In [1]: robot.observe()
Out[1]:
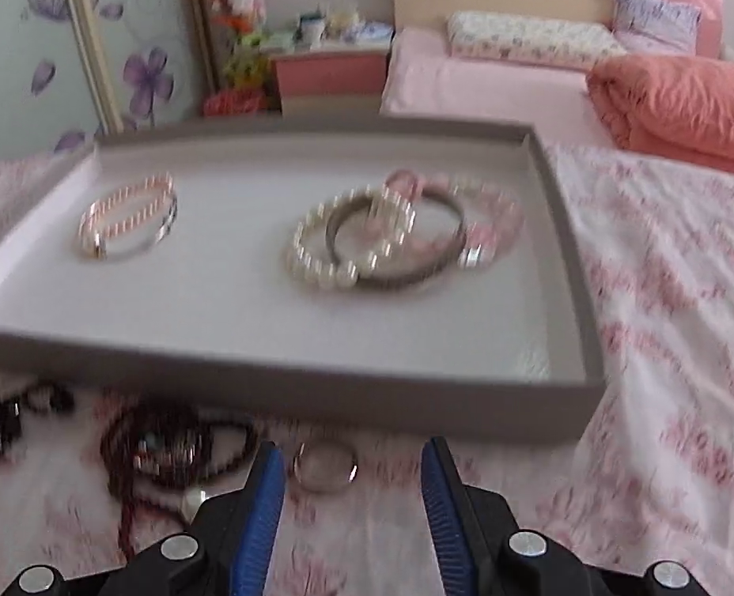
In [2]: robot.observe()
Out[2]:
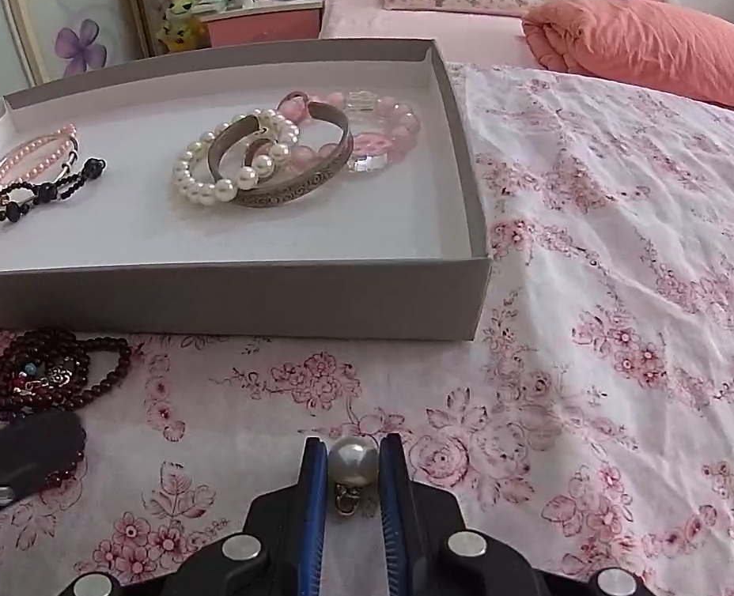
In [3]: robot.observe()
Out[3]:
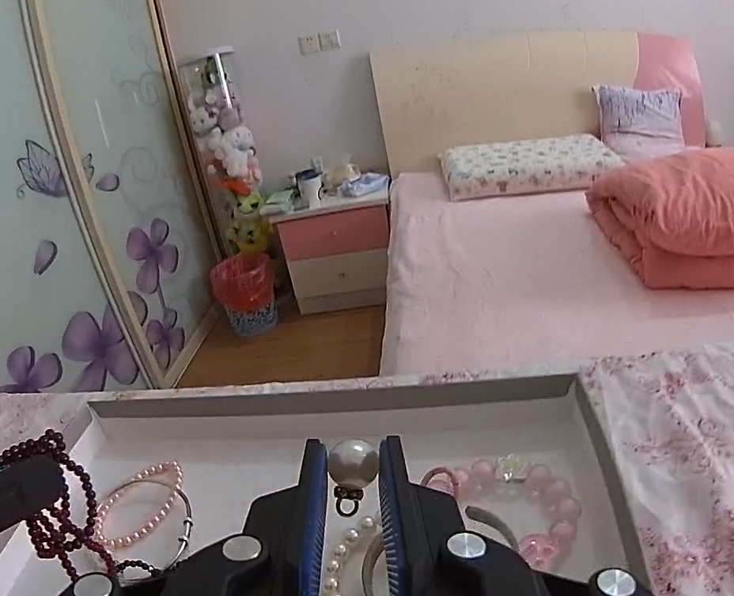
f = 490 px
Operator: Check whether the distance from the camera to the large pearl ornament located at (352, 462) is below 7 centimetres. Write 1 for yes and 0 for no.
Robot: 0
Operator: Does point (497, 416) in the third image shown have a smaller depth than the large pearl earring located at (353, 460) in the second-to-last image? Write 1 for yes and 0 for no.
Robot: 0
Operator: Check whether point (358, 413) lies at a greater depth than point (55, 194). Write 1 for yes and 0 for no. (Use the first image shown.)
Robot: 0
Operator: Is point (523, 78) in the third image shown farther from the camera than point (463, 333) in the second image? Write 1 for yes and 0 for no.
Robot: 1
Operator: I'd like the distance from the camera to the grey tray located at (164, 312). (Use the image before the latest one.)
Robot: Approx. 14.4 centimetres.
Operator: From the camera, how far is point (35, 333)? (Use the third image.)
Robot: Approx. 111.5 centimetres.
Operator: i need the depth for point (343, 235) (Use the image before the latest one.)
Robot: Approx. 18.7 centimetres.
